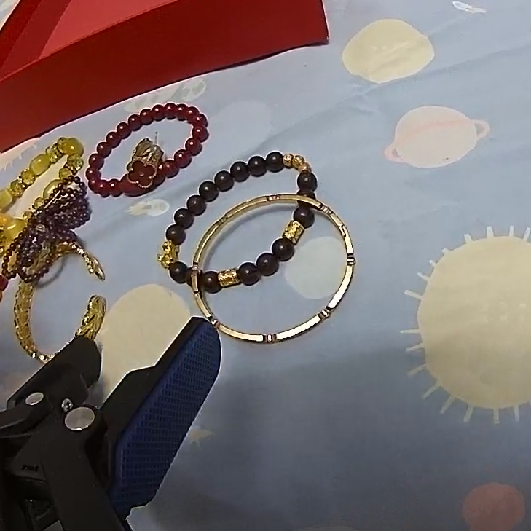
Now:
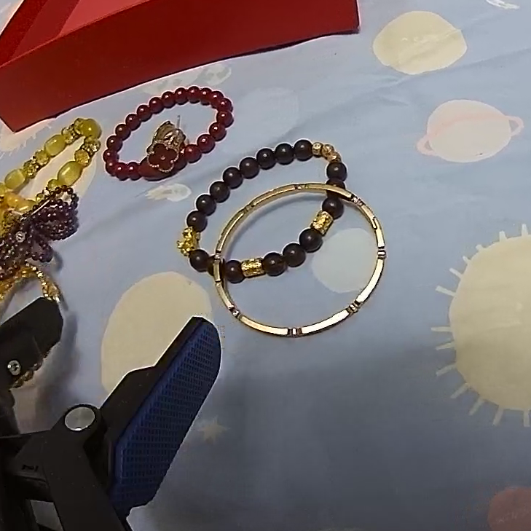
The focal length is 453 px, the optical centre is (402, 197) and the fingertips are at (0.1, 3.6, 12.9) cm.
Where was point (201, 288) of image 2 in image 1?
[181, 299]
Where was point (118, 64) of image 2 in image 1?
[98, 83]
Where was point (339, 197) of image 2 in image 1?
[309, 206]
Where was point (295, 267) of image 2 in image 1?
[269, 276]
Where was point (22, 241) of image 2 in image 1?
[12, 259]
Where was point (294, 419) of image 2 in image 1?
[274, 422]
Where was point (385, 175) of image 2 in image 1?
[355, 184]
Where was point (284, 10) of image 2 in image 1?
[256, 24]
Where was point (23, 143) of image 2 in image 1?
[9, 162]
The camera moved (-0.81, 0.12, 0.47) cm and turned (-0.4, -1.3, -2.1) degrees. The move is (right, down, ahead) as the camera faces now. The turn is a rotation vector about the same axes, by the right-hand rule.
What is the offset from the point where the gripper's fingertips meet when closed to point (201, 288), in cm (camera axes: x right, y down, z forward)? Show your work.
Same point in image 1: (181, 299)
Lens distortion: too large to triangulate
Depth by eye ≈ 15.4 cm
Right of the camera ≈ -7.5 cm
Down from the camera ≈ 3.4 cm
Offset = (right, down, depth) − fingertips = (-7.5, 3.4, 15.4) − (0.1, 3.6, 12.9) = (-7.6, -0.2, 2.5) cm
Between the fingers? no
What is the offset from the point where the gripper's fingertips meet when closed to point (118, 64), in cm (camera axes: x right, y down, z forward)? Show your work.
Same point in image 1: (98, 83)
Lens distortion: too large to triangulate
Depth by eye ≈ 20.0 cm
Right of the camera ≈ -15.2 cm
Down from the camera ≈ -7.2 cm
Offset = (right, down, depth) − fingertips = (-15.2, -7.2, 20.0) − (0.1, 3.6, 12.9) = (-15.3, -10.8, 7.1) cm
Between the fingers? no
